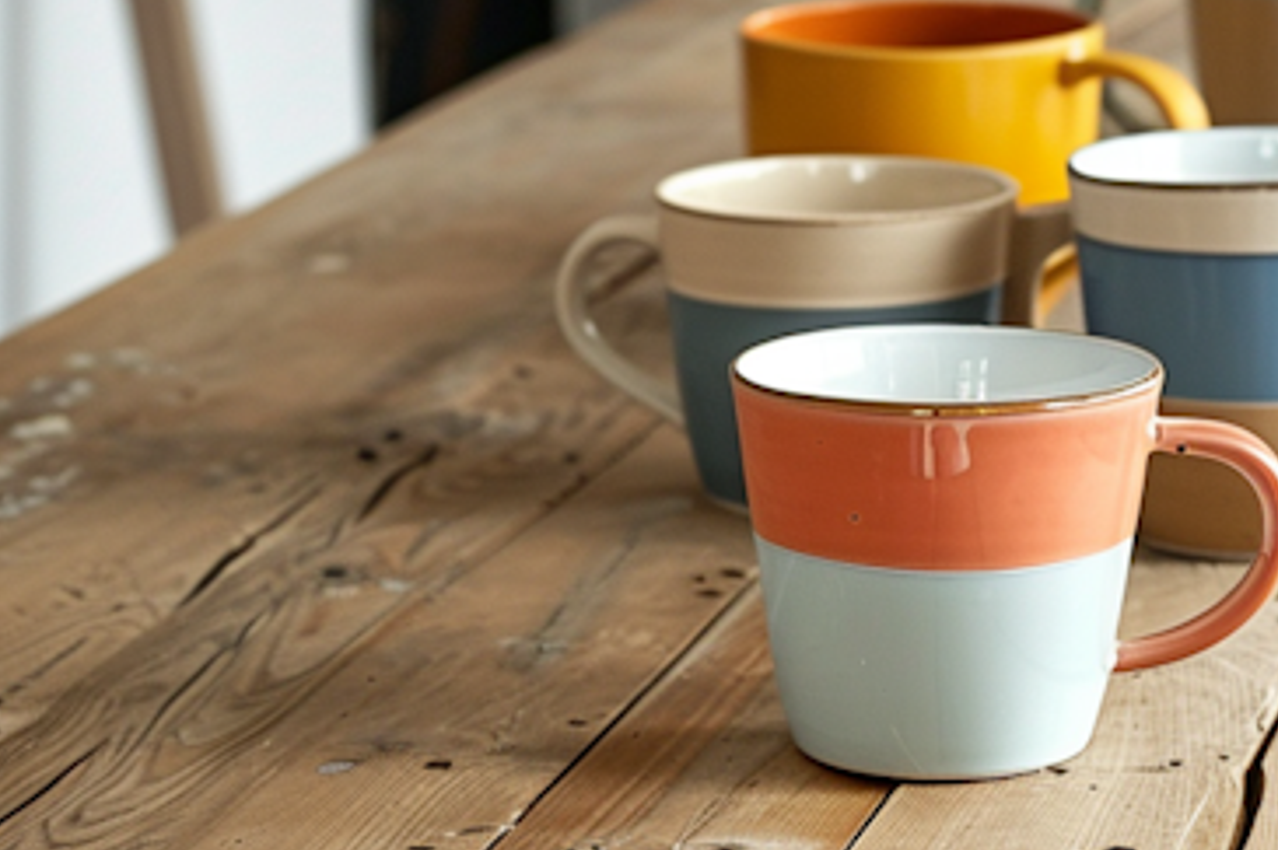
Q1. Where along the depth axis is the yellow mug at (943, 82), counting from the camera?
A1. 118.2 centimetres

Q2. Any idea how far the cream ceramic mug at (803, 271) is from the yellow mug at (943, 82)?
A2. 15.0 centimetres

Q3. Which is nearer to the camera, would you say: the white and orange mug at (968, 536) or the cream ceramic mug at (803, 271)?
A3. the white and orange mug

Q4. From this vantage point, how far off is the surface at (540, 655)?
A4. 98.4 centimetres

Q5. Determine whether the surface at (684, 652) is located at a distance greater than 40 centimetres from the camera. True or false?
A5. true

